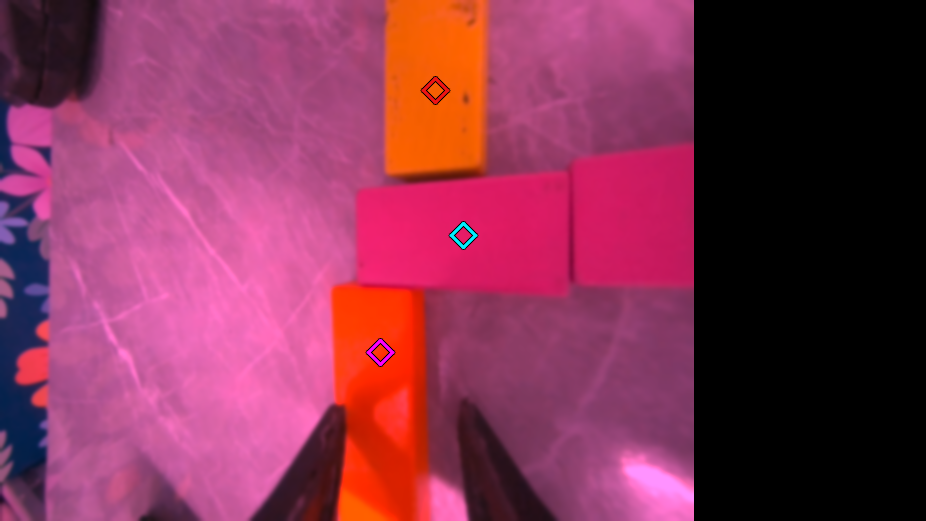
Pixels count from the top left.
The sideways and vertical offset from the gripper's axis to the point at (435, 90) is 0.010m to the right and 0.089m up.
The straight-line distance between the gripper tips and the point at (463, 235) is 0.063m.
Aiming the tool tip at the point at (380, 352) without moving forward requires 0.003m to the left and 0.029m up.
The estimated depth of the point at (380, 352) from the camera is 0.081m.
